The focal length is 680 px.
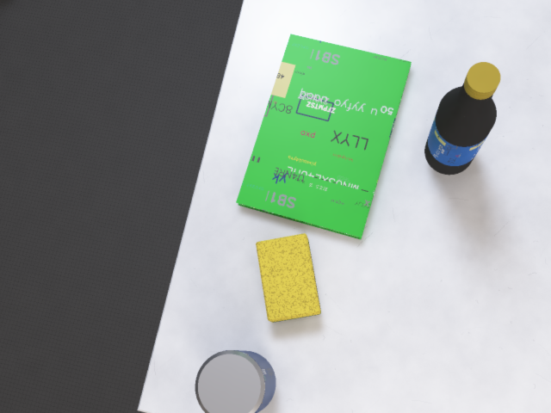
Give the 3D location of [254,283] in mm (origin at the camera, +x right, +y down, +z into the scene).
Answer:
(-26, 95, 833)

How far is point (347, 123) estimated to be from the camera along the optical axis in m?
0.85

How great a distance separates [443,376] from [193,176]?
0.99 meters

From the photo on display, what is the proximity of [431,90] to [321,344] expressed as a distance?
0.35 m

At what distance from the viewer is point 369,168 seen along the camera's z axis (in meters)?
0.83

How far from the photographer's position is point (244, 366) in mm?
704

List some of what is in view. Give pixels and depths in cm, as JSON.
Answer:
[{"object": "bottle", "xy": [463, 120], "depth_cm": 67.8}, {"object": "book", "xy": [325, 135], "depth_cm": 84.7}, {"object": "can", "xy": [235, 383], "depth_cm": 70.2}, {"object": "sponge", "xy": [287, 278], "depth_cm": 79.7}]

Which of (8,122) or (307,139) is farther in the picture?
(8,122)

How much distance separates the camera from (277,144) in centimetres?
85.2

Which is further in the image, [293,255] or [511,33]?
[511,33]

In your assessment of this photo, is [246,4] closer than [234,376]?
No

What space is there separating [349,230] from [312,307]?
4.15 inches

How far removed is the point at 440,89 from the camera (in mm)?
859

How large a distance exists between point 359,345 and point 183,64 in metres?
1.11

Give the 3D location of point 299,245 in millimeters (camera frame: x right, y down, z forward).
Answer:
(28, 46, 804)

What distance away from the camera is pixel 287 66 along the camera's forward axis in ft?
2.86

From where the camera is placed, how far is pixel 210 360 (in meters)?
0.71

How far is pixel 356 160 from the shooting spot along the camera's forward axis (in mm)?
836
